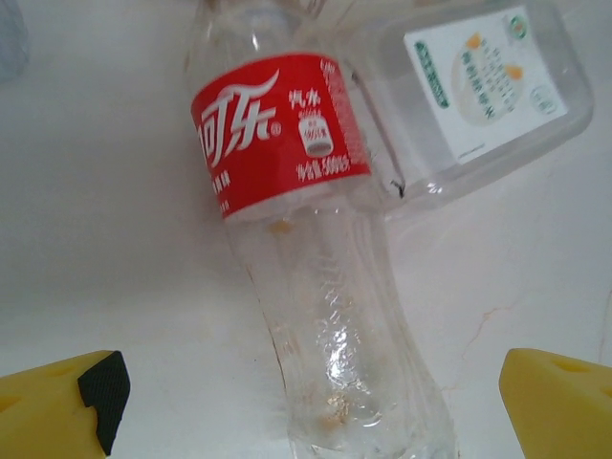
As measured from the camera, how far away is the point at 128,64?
16.5 centimetres

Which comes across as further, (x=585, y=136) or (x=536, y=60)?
(x=585, y=136)

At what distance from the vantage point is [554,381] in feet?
0.245

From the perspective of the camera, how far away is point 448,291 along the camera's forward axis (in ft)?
0.695

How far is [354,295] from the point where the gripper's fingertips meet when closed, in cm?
4.4

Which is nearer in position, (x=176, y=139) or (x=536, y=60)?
(x=176, y=139)

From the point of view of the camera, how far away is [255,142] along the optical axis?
0.124m

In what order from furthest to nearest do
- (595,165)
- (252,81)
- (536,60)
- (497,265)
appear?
(595,165) → (497,265) → (536,60) → (252,81)

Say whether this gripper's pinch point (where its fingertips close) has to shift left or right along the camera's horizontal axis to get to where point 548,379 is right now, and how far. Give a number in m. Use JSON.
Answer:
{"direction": "right", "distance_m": 0.048}

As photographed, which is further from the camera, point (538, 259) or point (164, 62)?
point (538, 259)

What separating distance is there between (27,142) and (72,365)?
108 mm

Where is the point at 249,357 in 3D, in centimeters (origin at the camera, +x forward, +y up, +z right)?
(16.6, -5.7, -2.5)

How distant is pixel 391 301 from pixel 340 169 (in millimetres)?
95

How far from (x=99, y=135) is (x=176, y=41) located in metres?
0.058

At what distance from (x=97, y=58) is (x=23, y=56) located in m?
0.026

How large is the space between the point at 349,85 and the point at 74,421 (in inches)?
5.59

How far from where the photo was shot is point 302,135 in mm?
123

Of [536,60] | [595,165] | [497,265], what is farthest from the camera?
[595,165]

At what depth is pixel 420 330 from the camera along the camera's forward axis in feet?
0.659

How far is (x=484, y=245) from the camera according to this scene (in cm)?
22.7

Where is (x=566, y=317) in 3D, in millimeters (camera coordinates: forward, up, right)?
(244, -58, 170)

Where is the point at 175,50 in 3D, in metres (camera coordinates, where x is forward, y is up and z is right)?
(0.174, 0.083, -0.061)

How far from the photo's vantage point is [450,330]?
208 millimetres

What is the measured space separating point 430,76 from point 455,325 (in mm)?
133

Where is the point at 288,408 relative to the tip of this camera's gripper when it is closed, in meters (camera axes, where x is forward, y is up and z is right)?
(0.074, -0.046, -0.010)

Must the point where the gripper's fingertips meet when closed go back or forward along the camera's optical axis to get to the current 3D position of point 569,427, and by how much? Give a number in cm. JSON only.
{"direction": "back", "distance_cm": 2.3}

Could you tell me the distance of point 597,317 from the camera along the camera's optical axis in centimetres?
25.4
